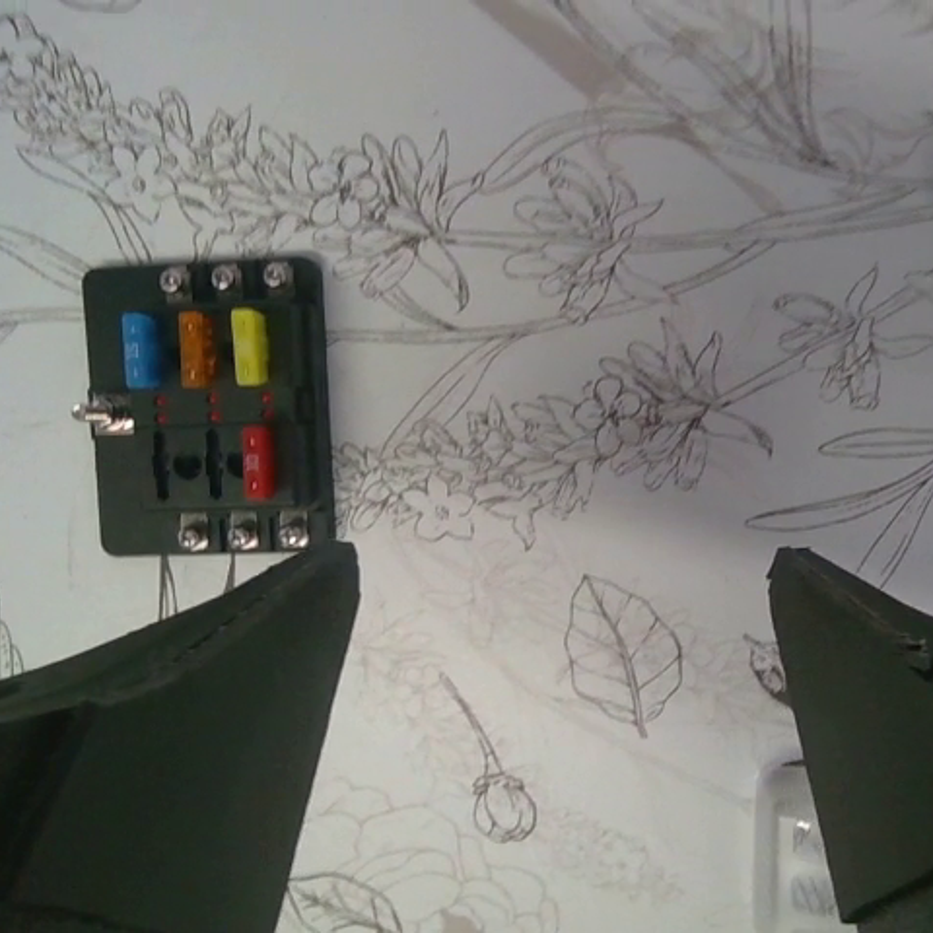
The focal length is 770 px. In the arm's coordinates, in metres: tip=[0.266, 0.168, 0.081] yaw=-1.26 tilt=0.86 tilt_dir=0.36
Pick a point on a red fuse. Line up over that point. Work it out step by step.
Red fuse: at (255, 438)
Going straight down, the gripper lands at: (570, 526)
Offset right in the image ~ -0.080 m
Offset up in the image ~ 0.026 m
Image right, in the arm's axes = (cos(yaw), sin(yaw)) = (cos(-1.26), sin(-1.26)) = (0.306, -0.952)
Image up, in the arm's axes = (-sin(yaw), cos(yaw)) = (0.952, 0.306)
Move = offset right * image right + offset up * image up = -0.080 * (0.306, -0.952) + 0.026 * (0.952, 0.306) = (0.000, 0.084) m
Goal = tip + move = (0.266, 0.168) + (0.000, 0.084) = (0.266, 0.252) m
Length of the move = sqrt(0.000**2 + 0.084**2) = 0.084 m
Lined up before the move (within 0.02 m)? 0.084 >= 0.02, so no
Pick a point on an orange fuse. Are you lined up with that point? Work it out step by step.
Orange fuse: at (195, 325)
Going straight down, the gripper lands at: (570, 526)
Offset right in the image ~ -0.095 m
Offset up in the image ~ 0.055 m
Image right, in the arm's axes = (cos(yaw), sin(yaw)) = (cos(-1.26), sin(-1.26)) = (0.306, -0.952)
Image up, in the arm's axes = (-sin(yaw), cos(yaw)) = (0.952, 0.306)
Move = offset right * image right + offset up * image up = -0.095 * (0.306, -0.952) + 0.055 * (0.952, 0.306) = (0.023, 0.107) m
Goal = tip + move = (0.266, 0.168) + (0.023, 0.107) = (0.289, 0.275) m
Length of the move = sqrt(0.023**2 + 0.107**2) = 0.109 m
Lined up (within 0.02 m)? 0.109 >= 0.02, so no
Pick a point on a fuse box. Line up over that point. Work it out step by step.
Fuse box: at (205, 409)
Going straight down, the gripper lands at: (570, 526)
Offset right in the image ~ -0.097 m
Offset up in the image ~ 0.033 m
Image right, in the arm's axes = (cos(yaw), sin(yaw)) = (cos(-1.26), sin(-1.26)) = (0.306, -0.952)
Image up, in the arm's axes = (-sin(yaw), cos(yaw)) = (0.952, 0.306)
Move = offset right * image right + offset up * image up = -0.097 * (0.306, -0.952) + 0.033 * (0.952, 0.306) = (0.002, 0.102) m
Goal = tip + move = (0.266, 0.168) + (0.002, 0.102) = (0.268, 0.270) m
Length of the move = sqrt(0.002**2 + 0.102**2) = 0.102 m
Lined up before the move (within 0.02 m)? 0.102 >= 0.02, so no
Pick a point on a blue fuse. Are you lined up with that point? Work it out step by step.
Blue fuse: at (138, 329)
Going straight down, the gripper lands at: (570, 526)
Offset right in the image ~ -0.110 m
Offset up in the image ~ 0.054 m
Image right, in the arm's axes = (cos(yaw), sin(yaw)) = (cos(-1.26), sin(-1.26)) = (0.306, -0.952)
Image up, in the arm's axes = (-sin(yaw), cos(yaw)) = (0.952, 0.306)
Move = offset right * image right + offset up * image up = -0.110 * (0.306, -0.952) + 0.054 * (0.952, 0.306) = (0.018, 0.121) m
Goal = tip + move = (0.266, 0.168) + (0.018, 0.121) = (0.284, 0.289) m
Length of the move = sqrt(0.018**2 + 0.121**2) = 0.122 m
Lined up (within 0.02 m)? 0.122 >= 0.02, so no
